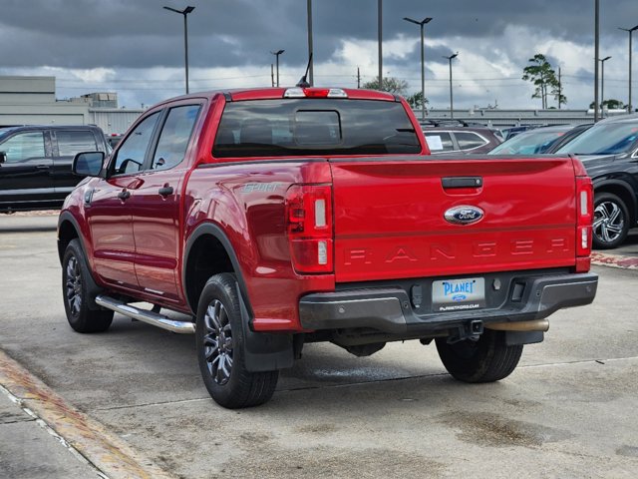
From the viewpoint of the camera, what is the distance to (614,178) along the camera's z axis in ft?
49.6

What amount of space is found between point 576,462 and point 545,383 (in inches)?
70.9

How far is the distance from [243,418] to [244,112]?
2.09 m

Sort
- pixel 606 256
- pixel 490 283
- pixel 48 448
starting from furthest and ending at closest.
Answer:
pixel 606 256, pixel 490 283, pixel 48 448

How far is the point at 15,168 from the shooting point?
20.9 meters

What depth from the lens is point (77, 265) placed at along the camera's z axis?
9.03m

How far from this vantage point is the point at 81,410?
6.27 m

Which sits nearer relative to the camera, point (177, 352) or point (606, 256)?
point (177, 352)

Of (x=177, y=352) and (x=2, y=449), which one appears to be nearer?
(x=2, y=449)

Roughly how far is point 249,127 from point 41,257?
9.16 meters

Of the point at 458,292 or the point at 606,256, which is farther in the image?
the point at 606,256

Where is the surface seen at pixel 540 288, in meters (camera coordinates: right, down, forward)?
(1.25, 0.28, 6.00)

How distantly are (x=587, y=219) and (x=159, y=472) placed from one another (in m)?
2.90

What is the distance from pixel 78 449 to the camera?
5.07m

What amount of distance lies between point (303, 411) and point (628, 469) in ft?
6.50

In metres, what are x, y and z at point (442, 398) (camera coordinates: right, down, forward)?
(0.76, 0.99, 6.61)

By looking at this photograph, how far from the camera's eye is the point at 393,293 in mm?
5590

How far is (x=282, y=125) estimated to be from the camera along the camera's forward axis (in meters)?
7.13

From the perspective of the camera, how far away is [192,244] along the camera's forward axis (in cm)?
659

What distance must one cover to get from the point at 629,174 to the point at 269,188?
1059 cm

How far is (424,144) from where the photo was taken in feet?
24.9

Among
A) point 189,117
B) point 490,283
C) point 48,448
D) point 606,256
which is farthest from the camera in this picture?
point 606,256

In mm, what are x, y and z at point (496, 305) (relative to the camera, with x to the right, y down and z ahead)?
(1007, 375, 6027)
